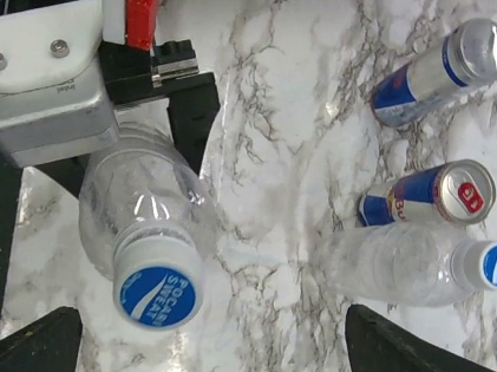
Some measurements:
### A caption banner slides in from one edge of the photo. From which edge, bottom or top, must it come to cover the blue cap @ (158, 295) before the blue-and-silver can @ (436, 77)?
bottom

### With a dark bar growing down from the image's top, would the blue-and-silver can @ (436, 77) stay uncovered longer than the blue cap @ (158, 295)?
no

### If someone pokes the right side of the blue cap @ (158, 295) from the camera's perspective, does it slide farther or closer with respect to the blue-and-silver can @ (436, 77)?
farther

### Moving rightward in the image from the blue cap @ (158, 295), is the gripper heading away from or toward the blue-and-silver can @ (436, 77)?
toward

### Comparing closeness to the camera, which of these claims is accurate: the blue cap @ (158, 295) is nearer or the blue-and-silver can @ (436, 77) is nearer?
the blue cap is nearer

